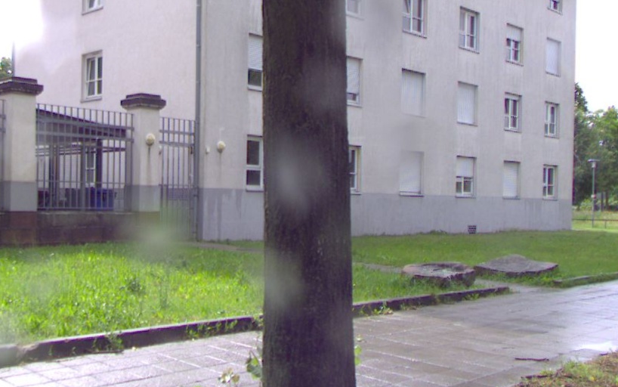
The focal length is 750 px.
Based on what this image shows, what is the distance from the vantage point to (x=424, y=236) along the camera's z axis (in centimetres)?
2327

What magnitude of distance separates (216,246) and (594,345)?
1094 cm

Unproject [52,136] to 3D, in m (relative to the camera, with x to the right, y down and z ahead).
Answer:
(-6.45, -1.39, 18.16)

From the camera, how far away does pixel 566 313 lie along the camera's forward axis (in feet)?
32.9

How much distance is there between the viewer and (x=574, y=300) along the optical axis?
11341 millimetres

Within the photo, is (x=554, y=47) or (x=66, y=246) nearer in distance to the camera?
(x=66, y=246)

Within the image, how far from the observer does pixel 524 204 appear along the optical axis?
33368 mm

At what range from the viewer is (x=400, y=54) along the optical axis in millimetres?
26242

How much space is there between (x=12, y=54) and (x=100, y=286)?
1954 centimetres

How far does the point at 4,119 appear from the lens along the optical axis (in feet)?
50.0

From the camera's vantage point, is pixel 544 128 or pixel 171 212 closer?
pixel 171 212

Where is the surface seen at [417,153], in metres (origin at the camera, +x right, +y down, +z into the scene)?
(3.66, -1.36, 27.37)

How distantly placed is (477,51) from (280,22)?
1113 inches

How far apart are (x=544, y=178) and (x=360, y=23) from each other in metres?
33.2

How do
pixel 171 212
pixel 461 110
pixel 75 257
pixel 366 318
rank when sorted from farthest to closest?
pixel 461 110, pixel 171 212, pixel 75 257, pixel 366 318

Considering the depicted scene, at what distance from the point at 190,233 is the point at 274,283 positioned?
9060 millimetres

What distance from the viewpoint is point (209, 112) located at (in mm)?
19483

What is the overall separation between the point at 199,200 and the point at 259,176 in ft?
7.50

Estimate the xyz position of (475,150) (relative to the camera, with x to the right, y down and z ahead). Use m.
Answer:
(6.19, -1.56, 30.25)

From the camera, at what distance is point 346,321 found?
8598mm

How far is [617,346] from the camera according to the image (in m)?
7.74

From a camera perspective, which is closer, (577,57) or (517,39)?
(517,39)

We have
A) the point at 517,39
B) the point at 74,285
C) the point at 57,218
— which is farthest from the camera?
the point at 517,39
